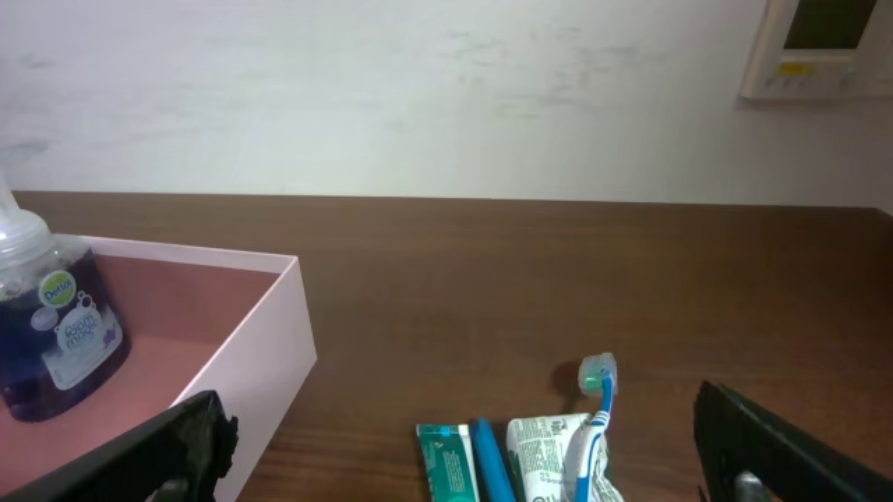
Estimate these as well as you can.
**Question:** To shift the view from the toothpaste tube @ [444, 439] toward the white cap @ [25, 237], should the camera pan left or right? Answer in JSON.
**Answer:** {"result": "left"}

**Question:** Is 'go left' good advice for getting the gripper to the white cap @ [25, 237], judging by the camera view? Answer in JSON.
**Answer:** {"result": "yes"}

